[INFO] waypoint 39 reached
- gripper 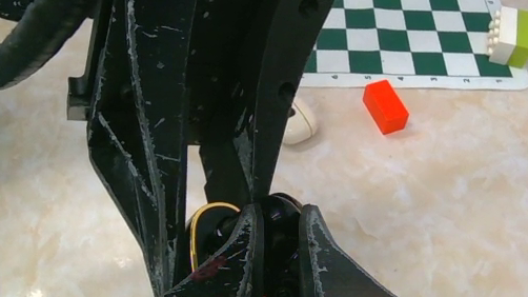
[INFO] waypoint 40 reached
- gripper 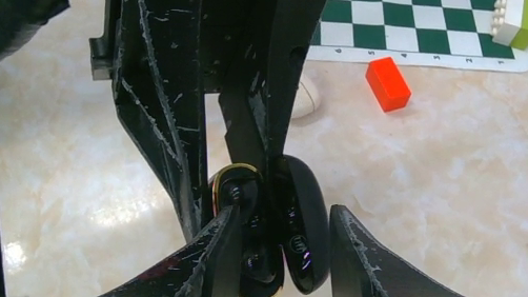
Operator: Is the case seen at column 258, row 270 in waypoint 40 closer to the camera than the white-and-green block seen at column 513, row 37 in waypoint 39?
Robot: yep
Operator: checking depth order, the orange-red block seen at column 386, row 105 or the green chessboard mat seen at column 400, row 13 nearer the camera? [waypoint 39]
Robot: the orange-red block
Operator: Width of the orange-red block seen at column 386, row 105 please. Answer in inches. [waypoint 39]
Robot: approx. 1.3 inches
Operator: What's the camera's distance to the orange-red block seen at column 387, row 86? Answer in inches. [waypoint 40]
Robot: approx. 18.1 inches
